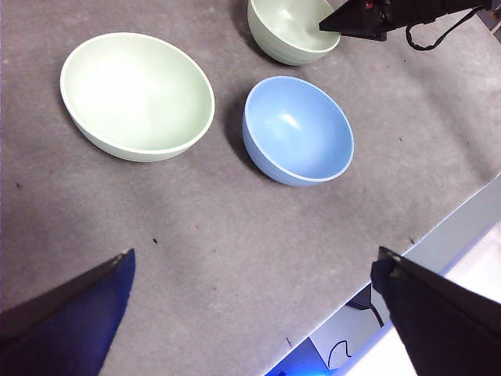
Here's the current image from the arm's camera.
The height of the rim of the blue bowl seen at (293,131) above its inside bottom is 49 mm.
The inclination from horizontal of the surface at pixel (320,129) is 53 deg.
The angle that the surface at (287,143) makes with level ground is 5 deg.
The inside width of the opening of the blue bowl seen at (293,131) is 130 mm.
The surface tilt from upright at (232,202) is 90 deg.
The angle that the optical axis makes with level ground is 56 deg.
